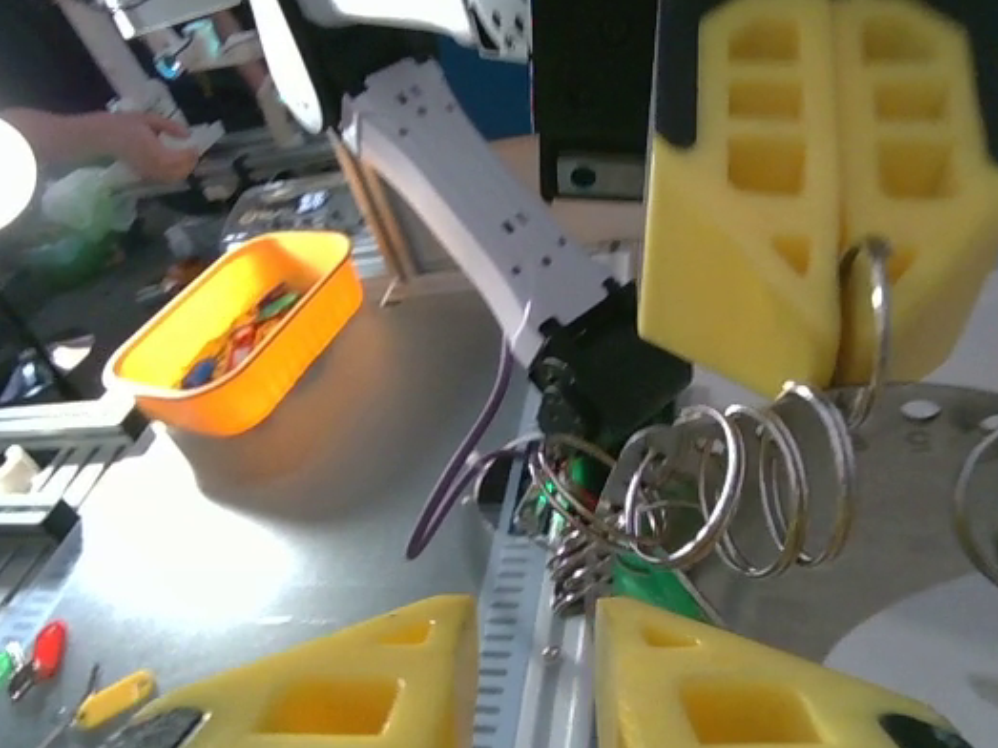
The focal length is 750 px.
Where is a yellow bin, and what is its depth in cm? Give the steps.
Location: (159, 367)
Edges: (153, 417), (348, 243)
Size in the image = sqrt((348 - 153)^2 + (417 - 243)^2) = 261 px
True size ≈ 24.2 cm
Distance = focal length * true size / size in the image = 750 * 24.2 / 261 = 69.5 cm
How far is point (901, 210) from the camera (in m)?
0.096
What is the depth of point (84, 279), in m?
3.087
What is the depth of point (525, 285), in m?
0.421
